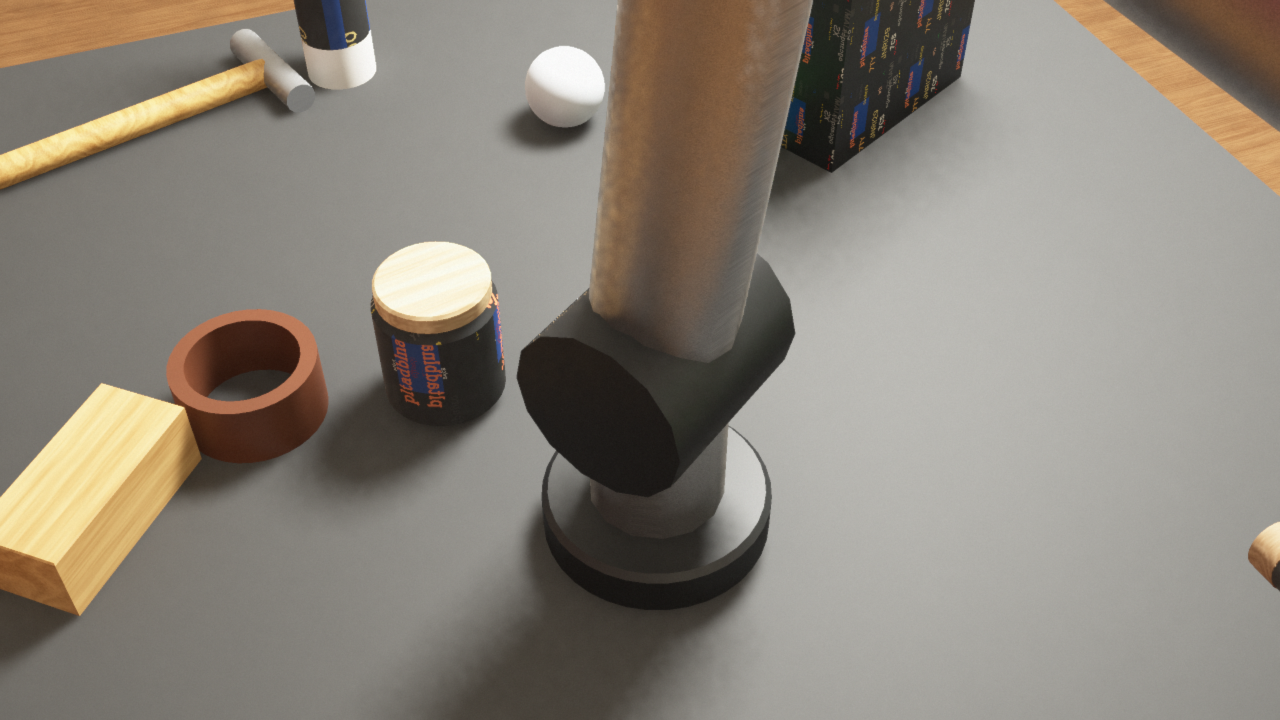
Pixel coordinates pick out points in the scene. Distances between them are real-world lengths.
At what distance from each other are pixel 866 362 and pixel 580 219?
262 mm

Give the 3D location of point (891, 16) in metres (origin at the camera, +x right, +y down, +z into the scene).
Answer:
(0.196, -0.267, 1.094)

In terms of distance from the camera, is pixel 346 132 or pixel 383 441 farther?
pixel 346 132

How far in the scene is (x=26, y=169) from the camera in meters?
1.13

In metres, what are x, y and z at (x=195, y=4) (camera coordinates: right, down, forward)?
(-0.784, -0.627, 2.479)

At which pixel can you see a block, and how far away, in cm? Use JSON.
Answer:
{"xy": [92, 496], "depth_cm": 84.3}

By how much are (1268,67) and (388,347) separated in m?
0.59

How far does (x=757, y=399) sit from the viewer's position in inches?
38.17

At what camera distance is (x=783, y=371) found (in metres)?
0.99

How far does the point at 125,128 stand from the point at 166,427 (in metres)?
0.39

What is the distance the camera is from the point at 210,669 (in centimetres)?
81.8

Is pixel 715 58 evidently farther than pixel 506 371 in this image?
No

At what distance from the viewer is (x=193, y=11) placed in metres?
2.46

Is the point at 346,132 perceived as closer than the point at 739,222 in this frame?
No

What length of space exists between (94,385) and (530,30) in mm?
535

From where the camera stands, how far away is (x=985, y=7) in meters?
1.33

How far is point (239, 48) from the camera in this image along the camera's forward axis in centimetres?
124.5

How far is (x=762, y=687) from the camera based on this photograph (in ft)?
2.65
